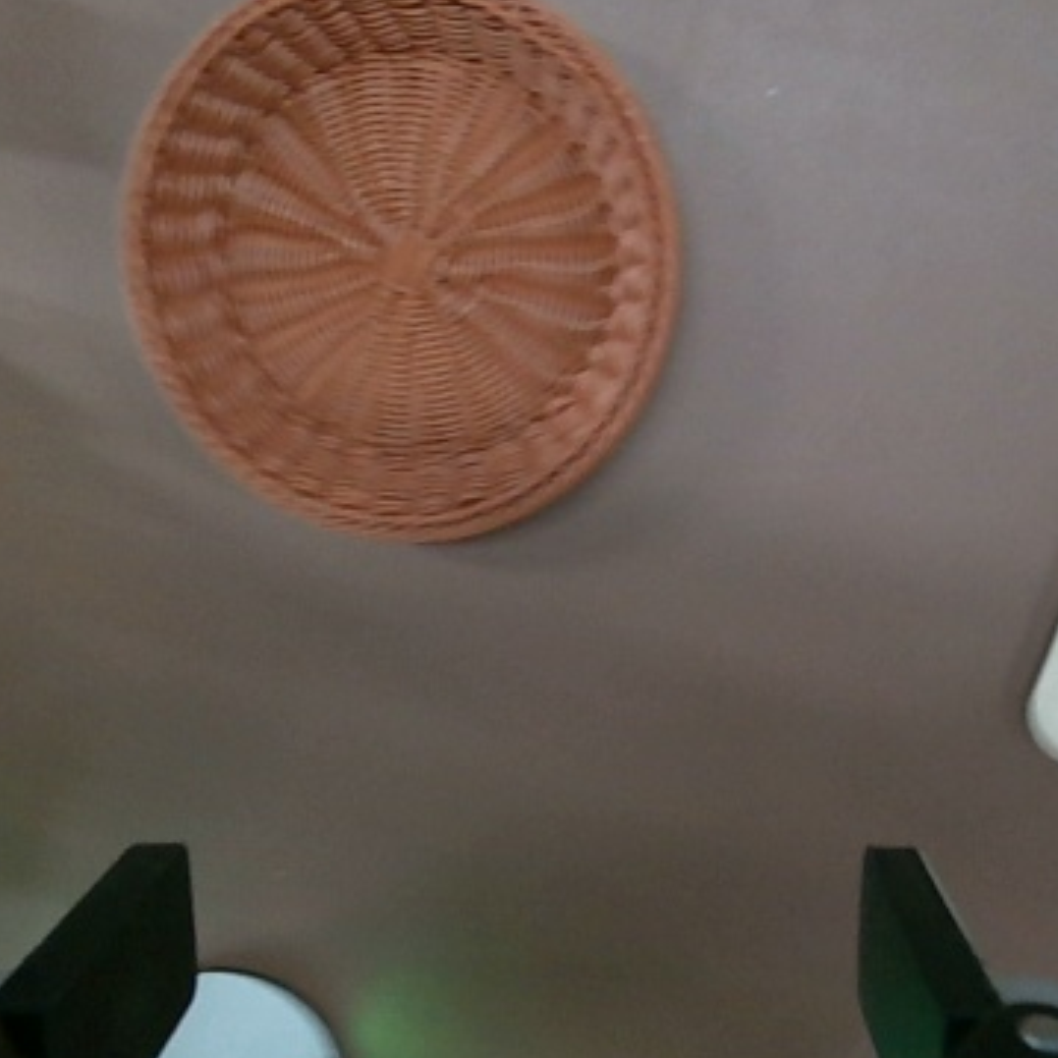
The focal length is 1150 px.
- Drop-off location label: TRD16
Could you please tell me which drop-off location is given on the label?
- TRD16
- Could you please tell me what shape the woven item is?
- Round, like a shallow bowl
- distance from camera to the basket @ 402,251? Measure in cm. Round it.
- 63 centimetres
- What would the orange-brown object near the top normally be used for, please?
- It is normally used for holding or serving things such as bread or fruit.
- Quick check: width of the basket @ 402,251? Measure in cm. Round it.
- 29 centimetres
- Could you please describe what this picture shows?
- A round, orange-brown wicker basket sits on a plain greyish-brown surface, with two dark gripper fingers at the bottom corners and parts of pale objects at the edges.
